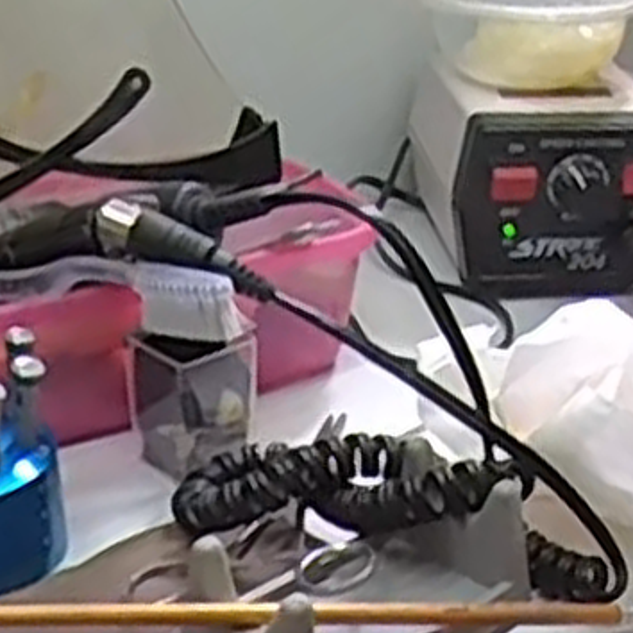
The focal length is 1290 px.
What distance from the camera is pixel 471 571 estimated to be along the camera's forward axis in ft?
1.265

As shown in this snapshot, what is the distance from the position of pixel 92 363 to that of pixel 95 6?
135 mm

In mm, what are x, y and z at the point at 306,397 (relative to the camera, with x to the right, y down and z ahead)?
(-4, 32, 511)

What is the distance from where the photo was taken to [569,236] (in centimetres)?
58.7

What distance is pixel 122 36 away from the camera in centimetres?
50.7

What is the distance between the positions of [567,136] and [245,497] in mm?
250

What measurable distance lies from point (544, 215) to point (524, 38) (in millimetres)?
84

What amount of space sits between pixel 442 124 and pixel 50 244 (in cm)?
23.3

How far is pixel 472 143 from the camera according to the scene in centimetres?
56.6

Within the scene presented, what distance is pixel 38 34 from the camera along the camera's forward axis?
51.4cm

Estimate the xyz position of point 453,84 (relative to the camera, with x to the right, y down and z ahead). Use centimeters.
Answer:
(6.5, -10.8, 61.6)

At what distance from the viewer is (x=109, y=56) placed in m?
0.509

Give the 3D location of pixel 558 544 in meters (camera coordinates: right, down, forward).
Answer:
(0.076, 0.071, 0.397)

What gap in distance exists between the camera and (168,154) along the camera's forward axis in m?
0.516

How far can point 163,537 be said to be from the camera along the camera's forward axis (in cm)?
41.3

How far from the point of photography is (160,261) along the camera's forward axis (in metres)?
0.398

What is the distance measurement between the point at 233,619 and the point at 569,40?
354mm
